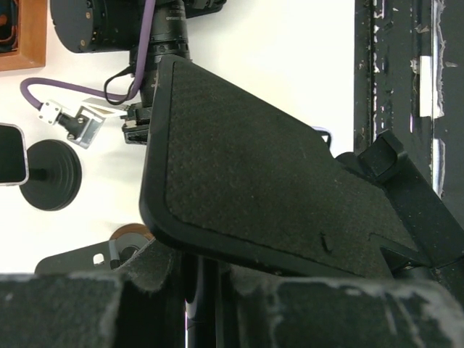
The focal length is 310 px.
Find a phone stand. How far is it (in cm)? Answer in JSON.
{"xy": [51, 188], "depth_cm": 47.8}
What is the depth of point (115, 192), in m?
0.462
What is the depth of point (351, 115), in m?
0.376
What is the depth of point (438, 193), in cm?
34.2
